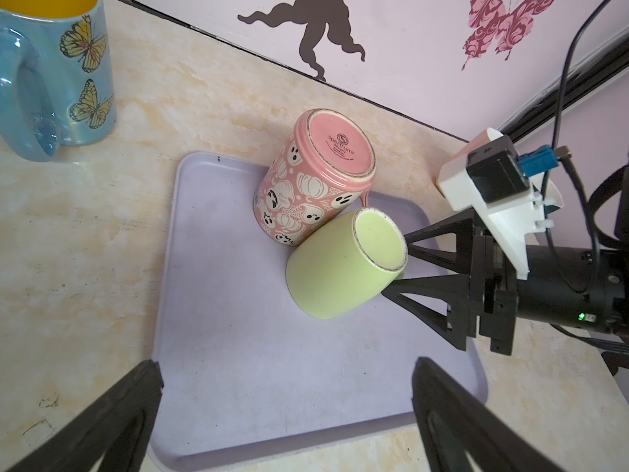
If the gripper pushed the pale green ceramic mug sideways away from itself, which way would the pale green ceramic mug slide, right or left, from the camera's view? right
Is the gripper's horizontal pixel coordinate smaller or larger than the pale green ceramic mug's, when x is measured from the right edge of the camera image? larger
